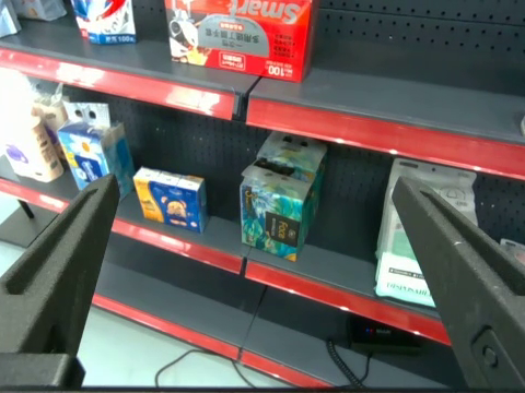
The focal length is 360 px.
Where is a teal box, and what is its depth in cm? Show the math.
Position in the image: (96, 151)
Edges: (70, 167), (129, 151)
Size in the image = √((129 - 70)² + (167 - 151)²) = 61 px
True size ≈ 15.0 cm
Distance from the camera = focal length · true size / size in the image = 360 · 15.0 / 61 = 88.5 cm
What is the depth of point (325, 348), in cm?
101.1
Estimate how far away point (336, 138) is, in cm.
50.3
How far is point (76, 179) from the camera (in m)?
0.910
